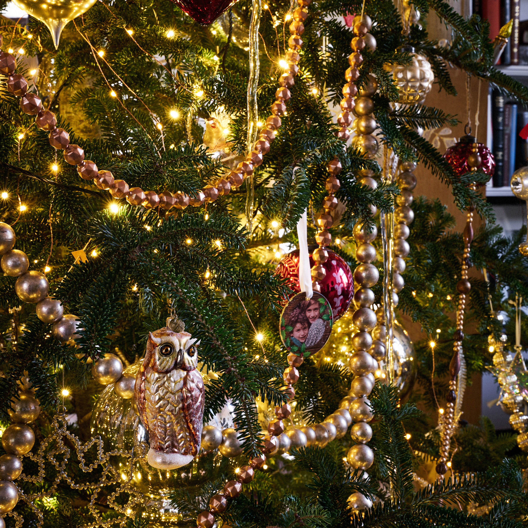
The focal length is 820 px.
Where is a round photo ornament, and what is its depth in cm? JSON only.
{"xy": [306, 323], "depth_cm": 81.6}
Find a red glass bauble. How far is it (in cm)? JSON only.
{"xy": [328, 284], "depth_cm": 88.0}
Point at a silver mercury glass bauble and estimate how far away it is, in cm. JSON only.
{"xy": [413, 78], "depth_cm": 96.0}
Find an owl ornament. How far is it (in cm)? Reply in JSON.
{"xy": [171, 396], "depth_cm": 68.6}
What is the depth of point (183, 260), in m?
0.742
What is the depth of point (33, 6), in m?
0.663
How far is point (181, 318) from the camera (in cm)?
69.6
